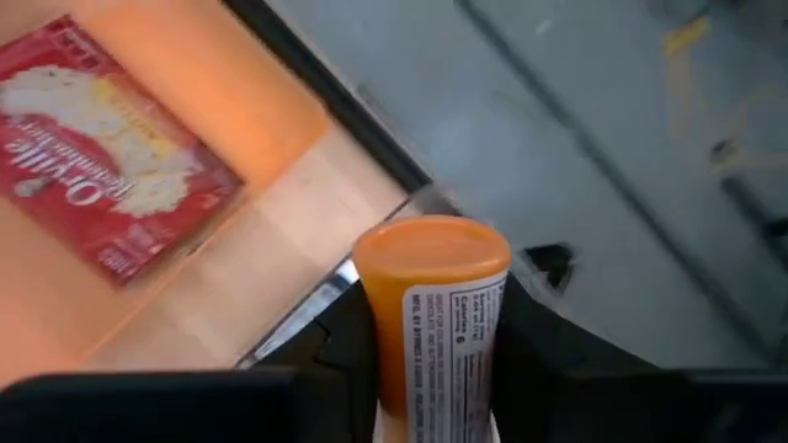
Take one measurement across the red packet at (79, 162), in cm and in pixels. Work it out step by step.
True size ~ 10.1 cm
Edges: (31, 214), (145, 92)
Size in the image = sqrt((145 - 31)**2 + (214 - 92)**2) = 167 px
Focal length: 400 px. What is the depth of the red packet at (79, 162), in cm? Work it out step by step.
Distance = focal length * true size / size in the image = 400 * 10.1 / 167 = 24.2 cm
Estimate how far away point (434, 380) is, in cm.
7.6
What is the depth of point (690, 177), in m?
2.012
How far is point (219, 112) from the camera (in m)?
0.298
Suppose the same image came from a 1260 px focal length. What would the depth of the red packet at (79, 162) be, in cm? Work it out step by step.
Distance = focal length * true size / size in the image = 1260 * 10.1 / 167 = 76.2 cm
